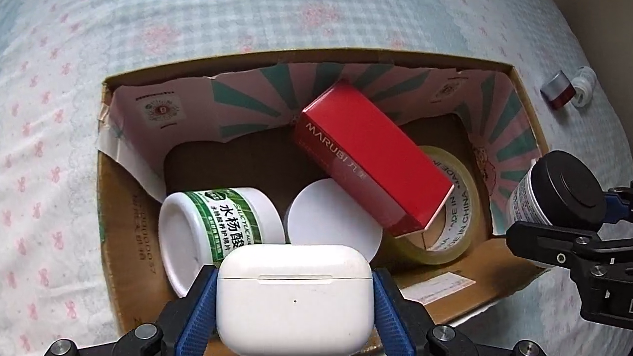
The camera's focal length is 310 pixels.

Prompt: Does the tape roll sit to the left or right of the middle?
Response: Right.

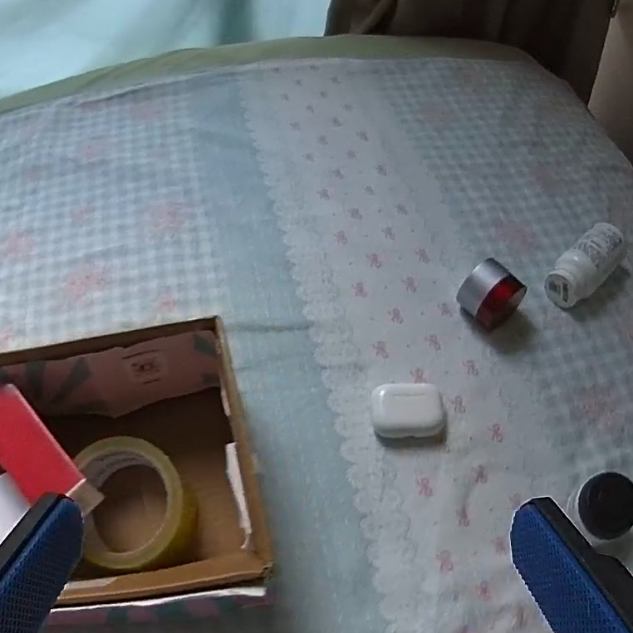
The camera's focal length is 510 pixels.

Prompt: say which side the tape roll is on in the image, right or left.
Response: Left.

